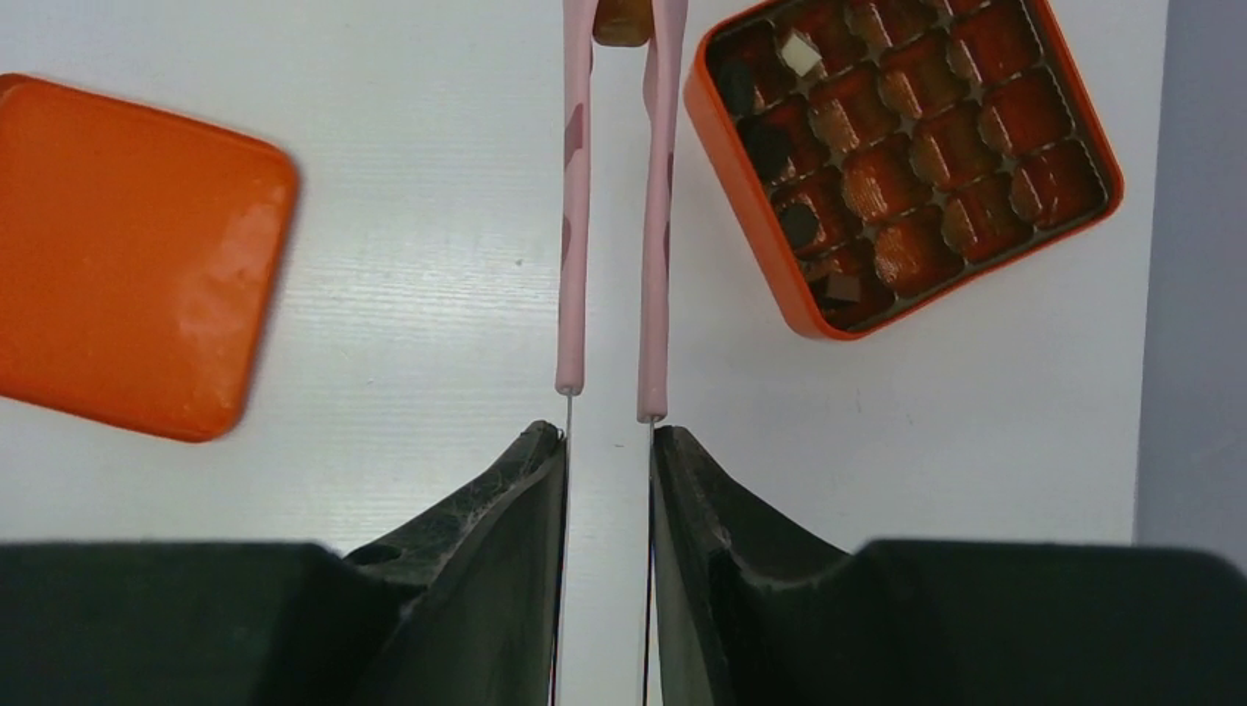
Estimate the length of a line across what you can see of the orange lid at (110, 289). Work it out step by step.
True size ≈ 18.9 cm
Endpoints: (79, 414), (155, 110)
Size in pixels = √((155 − 79)² + (414 − 110)²) = 313 px
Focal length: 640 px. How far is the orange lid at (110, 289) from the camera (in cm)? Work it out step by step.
Depth = focal length × true size / size in pixels = 640 × 18.9 / 313 = 38.6 cm
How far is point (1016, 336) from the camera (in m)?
0.396
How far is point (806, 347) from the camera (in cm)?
39.3
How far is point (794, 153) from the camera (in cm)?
34.5
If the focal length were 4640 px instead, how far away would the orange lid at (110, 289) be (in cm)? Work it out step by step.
Depth = focal length × true size / size in pixels = 4640 × 18.9 / 313 = 280.2 cm
